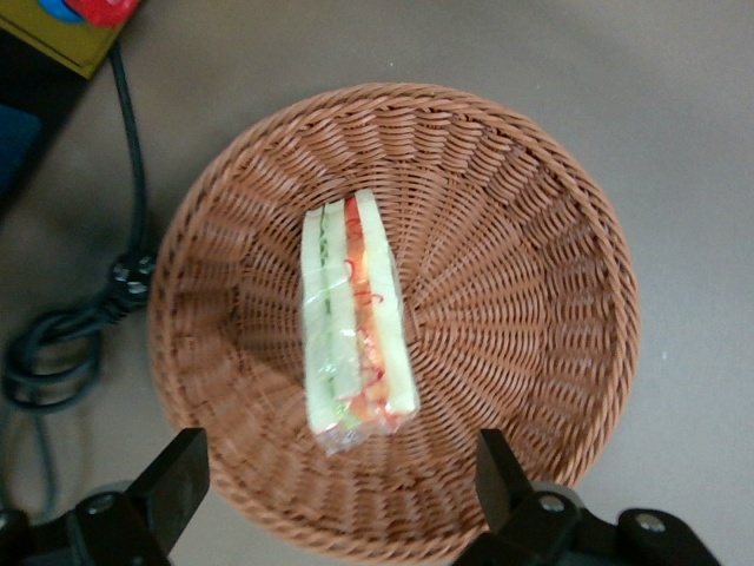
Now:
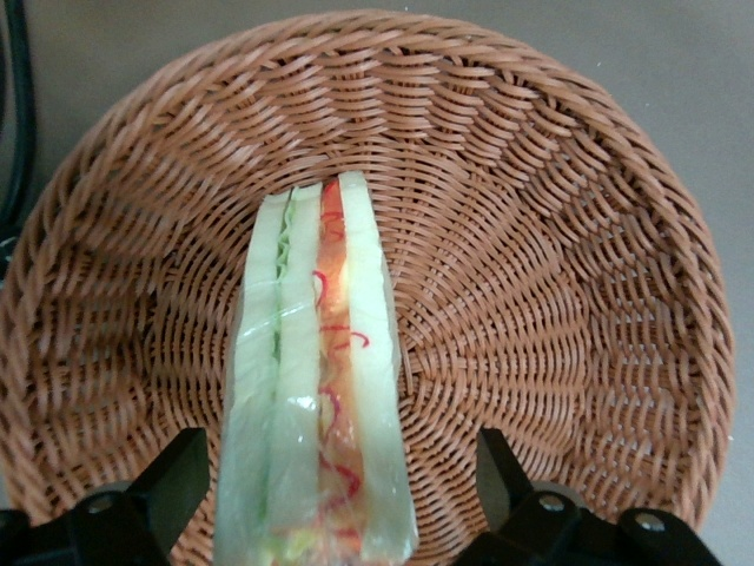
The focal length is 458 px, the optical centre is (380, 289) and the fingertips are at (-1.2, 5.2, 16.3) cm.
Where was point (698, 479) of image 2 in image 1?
[618, 378]
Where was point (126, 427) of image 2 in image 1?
[227, 377]
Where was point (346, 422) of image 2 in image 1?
[373, 343]
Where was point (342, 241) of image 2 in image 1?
[361, 238]
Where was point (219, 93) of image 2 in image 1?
[272, 150]
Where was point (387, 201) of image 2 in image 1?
[390, 205]
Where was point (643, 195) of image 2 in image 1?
[564, 186]
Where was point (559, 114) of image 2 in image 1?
[500, 137]
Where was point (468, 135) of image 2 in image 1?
[442, 153]
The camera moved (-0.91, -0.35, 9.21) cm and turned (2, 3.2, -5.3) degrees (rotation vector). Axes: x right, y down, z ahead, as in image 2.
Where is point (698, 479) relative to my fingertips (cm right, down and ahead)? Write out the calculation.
Match in image 1: (618, 378)
Lens distortion: small
Without the rotation = (618, 378) rotated by (-2, -3.2, 5.3) degrees = (579, 412)
Shift in x = 579 - 698 = -119 px
Pixels from centre = 579 - 380 = 199 px
Depth = (focal length × move right - pixels from centre × move ahead) / shift = (458 × (-0.91) - 199 × 9.21) / (-119) = (-416.78 - 1832.79) / (-119) = -2249.57 / (-119) = 18.9 cm
Right of the camera = (x - centre x) × depth / focal length = (698 - 380) × 18.9 / 458 = 13.1 cm
Down from the camera = (y - centre y) × depth / focal length = (479 - 289) × 18.9 / 458 = 7.8 cm
From the fingertips = (right, down, depth) - fingertips = (13.1, 7.8, 18.9) - (-1.2, 5.2, 16.3) = (14.3, 2.6, 2.6) cm
Is that point where the fingertips would close? no
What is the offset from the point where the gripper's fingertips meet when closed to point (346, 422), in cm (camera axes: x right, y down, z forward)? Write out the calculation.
Match in image 1: (373, 343)
Lens distortion: small
Without the rotation = (373, 343) rotated by (-2, -3.2, 5.3) degrees = (342, 357)
Shift in y = 357 - 422 = -65 px
Pixels from centre = 357 - 289 = 68 px
Depth = (focal length × move down - pixels from centre × move ahead) / shift = (458 × (-0.35) - 68 × 9.21) / (-65) = (-160.3 - 626.28) / (-65) = -786.58 / (-65) = 12.1 cm
Right of the camera = (x - centre x) × depth / focal length = (346 - 380) × 12.1 / 458 = -0.9 cm
Down from the camera = (y - centre y) × depth / focal length = (422 - 289) × 12.1 / 458 = 3.5 cm
From the fingertips = (right, down, depth) - fingertips = (-0.9, 3.5, 12.1) - (-1.2, 5.2, 16.3) = (0.3, -1.7, -4.2) cm
Is that point where the fingertips would close? no
